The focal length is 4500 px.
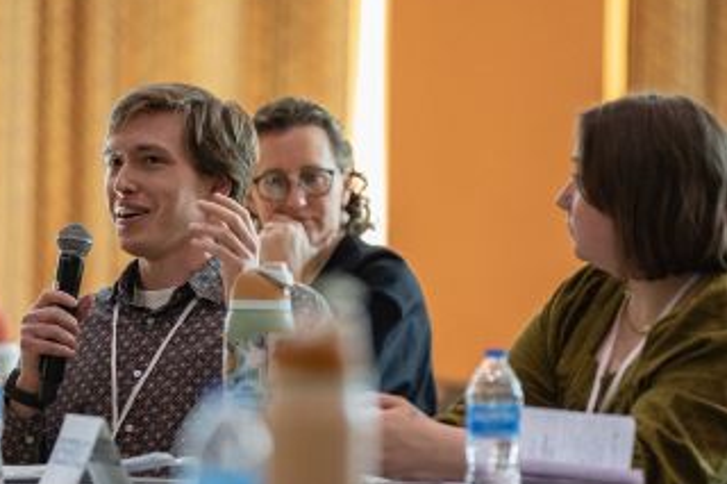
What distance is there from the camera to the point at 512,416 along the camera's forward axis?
6433 mm

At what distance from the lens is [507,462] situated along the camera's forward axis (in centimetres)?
653

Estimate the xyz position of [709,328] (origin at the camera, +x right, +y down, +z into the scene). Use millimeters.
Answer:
(563, 140, 7315)

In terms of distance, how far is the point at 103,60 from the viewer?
1361cm

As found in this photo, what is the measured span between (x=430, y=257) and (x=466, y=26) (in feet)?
2.22

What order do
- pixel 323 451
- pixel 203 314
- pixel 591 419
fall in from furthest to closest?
1. pixel 203 314
2. pixel 591 419
3. pixel 323 451

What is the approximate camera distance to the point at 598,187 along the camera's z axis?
25.0ft

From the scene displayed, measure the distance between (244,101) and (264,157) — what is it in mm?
3450

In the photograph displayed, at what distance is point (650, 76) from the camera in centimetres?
1318

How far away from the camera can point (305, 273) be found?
9.76 m

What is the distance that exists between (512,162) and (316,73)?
102 cm

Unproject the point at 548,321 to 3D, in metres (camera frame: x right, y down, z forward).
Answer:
(0.34, 0.14, 8.18)

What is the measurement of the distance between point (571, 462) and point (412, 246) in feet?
20.8

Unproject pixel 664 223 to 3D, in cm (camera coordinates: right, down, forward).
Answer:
(50, -3, 750)

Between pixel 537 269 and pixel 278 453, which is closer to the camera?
pixel 278 453

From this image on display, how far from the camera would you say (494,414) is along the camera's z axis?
6.41 meters

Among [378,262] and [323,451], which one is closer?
[323,451]

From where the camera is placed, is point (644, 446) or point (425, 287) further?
point (425, 287)

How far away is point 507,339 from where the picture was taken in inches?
502

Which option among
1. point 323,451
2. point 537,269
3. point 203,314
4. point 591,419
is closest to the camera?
point 323,451

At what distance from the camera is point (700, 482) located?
22.8ft

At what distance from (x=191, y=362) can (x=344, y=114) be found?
5.57 m

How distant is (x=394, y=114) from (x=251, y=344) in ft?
19.8
